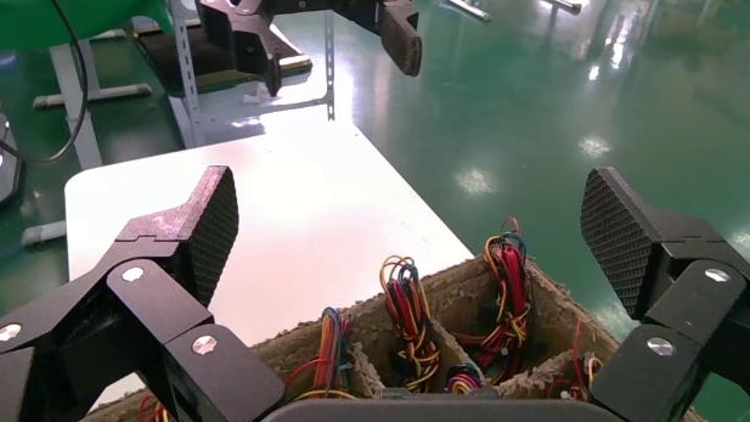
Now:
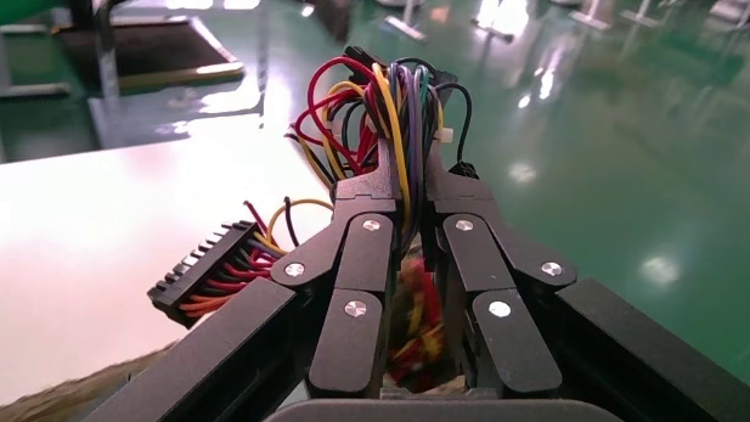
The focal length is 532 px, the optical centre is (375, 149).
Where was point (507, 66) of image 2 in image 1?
[574, 37]
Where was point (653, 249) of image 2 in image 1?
[742, 223]
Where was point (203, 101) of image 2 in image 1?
[275, 95]
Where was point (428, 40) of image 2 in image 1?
[490, 17]
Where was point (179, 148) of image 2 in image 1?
[258, 147]
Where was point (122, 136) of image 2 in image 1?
[203, 133]
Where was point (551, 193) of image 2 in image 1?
[627, 168]
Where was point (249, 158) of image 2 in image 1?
[325, 149]
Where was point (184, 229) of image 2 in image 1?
[270, 219]
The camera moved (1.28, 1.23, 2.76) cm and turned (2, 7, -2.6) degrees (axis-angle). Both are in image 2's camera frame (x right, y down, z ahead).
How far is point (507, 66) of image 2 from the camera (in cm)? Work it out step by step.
In image 1: (574, 37)
Lens distortion: small
With the camera's turn undone = (574, 37) rotated by (-2, -7, 2.6) degrees = (506, 67)
Shift in x = 506 − 507 = -1 px, too small to triangulate
Estimated depth ≈ 385.0 cm
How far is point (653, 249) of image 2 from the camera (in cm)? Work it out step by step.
In image 1: (742, 223)
Lens distortion: small
With the camera's turn undone = (742, 223) rotated by (-2, -7, 2.6) degrees = (651, 250)
Shift in x = 651 − 653 = -2 px, too small to triangulate
Estimated depth ≈ 224.5 cm
